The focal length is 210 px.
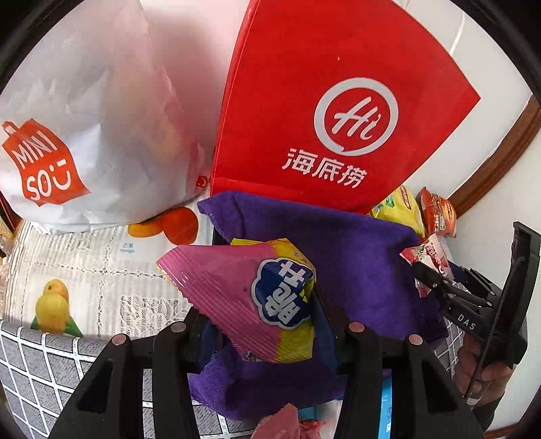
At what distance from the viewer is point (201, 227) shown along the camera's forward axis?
22.4cm

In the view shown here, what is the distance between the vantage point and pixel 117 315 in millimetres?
145

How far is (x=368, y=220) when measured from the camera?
0.883 ft

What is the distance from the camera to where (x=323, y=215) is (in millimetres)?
249

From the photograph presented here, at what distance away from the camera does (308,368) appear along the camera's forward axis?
168 millimetres

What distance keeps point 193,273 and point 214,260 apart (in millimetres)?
12

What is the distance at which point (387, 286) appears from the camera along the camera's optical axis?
0.832 feet

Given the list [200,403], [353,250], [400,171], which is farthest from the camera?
[353,250]

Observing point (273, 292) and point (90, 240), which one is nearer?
point (273, 292)

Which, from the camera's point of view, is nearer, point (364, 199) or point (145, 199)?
point (145, 199)

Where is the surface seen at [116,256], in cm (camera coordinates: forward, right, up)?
(17.2, -15.3, -2.2)

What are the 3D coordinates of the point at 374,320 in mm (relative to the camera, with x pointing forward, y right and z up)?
(220, 134, -107)

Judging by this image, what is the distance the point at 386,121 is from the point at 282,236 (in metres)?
0.17

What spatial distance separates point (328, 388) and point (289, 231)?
0.587 feet

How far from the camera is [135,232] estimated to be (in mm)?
192

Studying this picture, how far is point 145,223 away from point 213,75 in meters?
0.18

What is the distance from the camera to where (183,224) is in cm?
21.8

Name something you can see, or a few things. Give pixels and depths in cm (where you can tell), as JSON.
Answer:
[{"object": "white Miniso bag", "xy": [81, 128]}, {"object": "red bag", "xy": [337, 111], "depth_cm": 14.4}, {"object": "blue box", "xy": [385, 405]}, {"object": "grey checked cloth", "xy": [30, 365]}, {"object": "purple cloth", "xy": [354, 257], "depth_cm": 26.2}]
